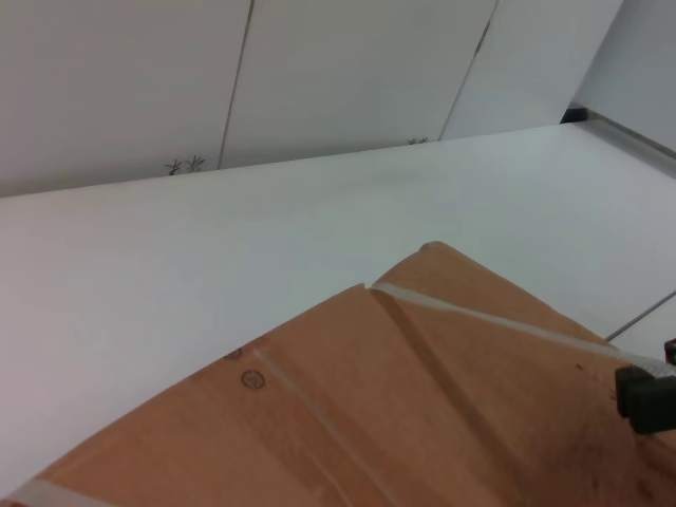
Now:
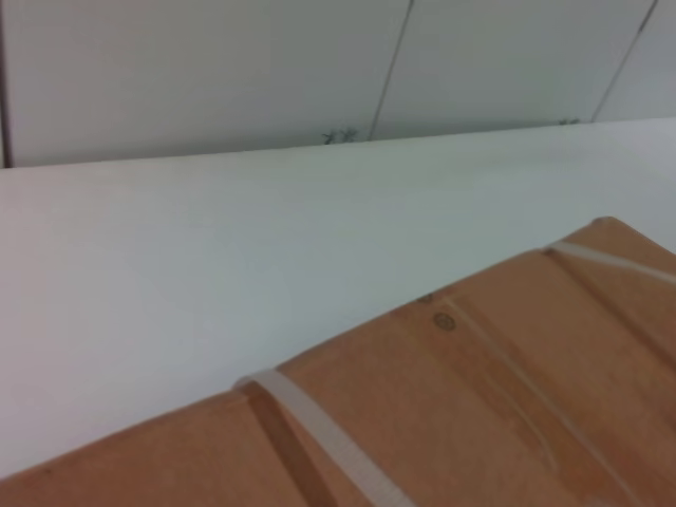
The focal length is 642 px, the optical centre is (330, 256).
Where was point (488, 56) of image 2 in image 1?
[332, 81]
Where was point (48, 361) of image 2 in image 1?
out of view
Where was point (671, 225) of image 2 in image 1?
[512, 238]
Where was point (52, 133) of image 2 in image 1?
out of view
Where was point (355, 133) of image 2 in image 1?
[202, 161]
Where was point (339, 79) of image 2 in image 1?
[178, 108]
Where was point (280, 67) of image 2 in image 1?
[109, 97]
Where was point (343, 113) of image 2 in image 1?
[187, 142]
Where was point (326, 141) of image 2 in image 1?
[171, 171]
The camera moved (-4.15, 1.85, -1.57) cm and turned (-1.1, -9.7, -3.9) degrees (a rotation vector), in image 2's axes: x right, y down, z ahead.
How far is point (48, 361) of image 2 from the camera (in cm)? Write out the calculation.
In image 1: out of view, so can't triangulate
Depth ≈ 40.0 cm
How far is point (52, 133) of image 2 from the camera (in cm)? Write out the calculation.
In image 1: out of view, so can't triangulate
Depth ≈ 57.9 cm
